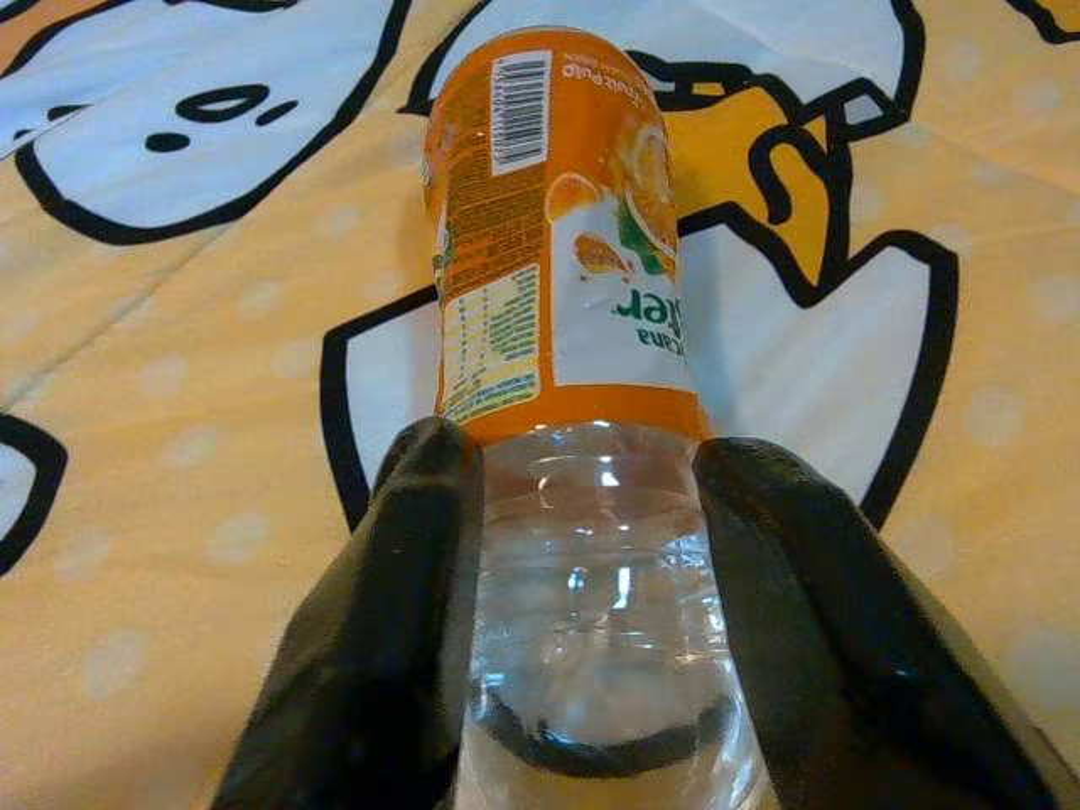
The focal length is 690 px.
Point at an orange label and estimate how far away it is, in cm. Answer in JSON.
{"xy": [549, 198], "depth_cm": 12.9}
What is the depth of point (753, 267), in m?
0.15
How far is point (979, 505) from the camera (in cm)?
11.6
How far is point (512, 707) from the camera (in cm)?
11.1
